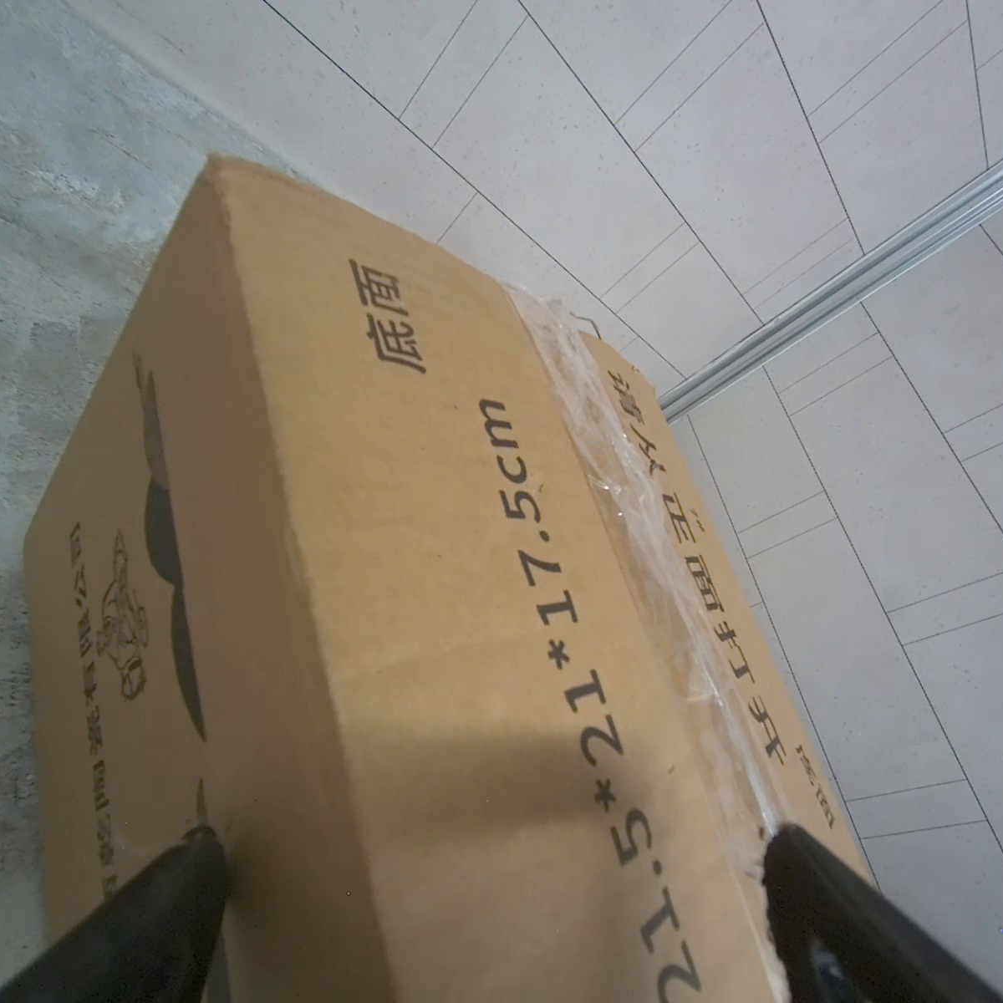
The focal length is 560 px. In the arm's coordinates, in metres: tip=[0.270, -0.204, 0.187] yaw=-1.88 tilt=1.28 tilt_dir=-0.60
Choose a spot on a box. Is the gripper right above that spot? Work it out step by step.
Box: pixel (349, 659)
Where the gripper would land: (488, 859)
Error right in the picture: about -0.035 m
Error up in the picture: about 0.018 m
Picture right, in the arm's axes = (cos(yaw), sin(yaw)) = (cos(-1.88), sin(-1.88)) = (-0.304, -0.953)
Picture up, in the arm's axes = (-sin(yaw), cos(yaw)) = (0.953, -0.304)
Move = error right * picture right + error up * picture up = -0.035 * (-0.304, -0.953) + 0.018 * (0.953, -0.304) = (0.028, 0.028) m
New position = tip + move = (0.270, -0.204) + (0.028, 0.028) = (0.298, -0.176) m
Length of the move = sqrt(0.028^2 + 0.028^2) = 0.040 m
Lined up (within 0.02 m)? 0.040 >= 0.02, so no
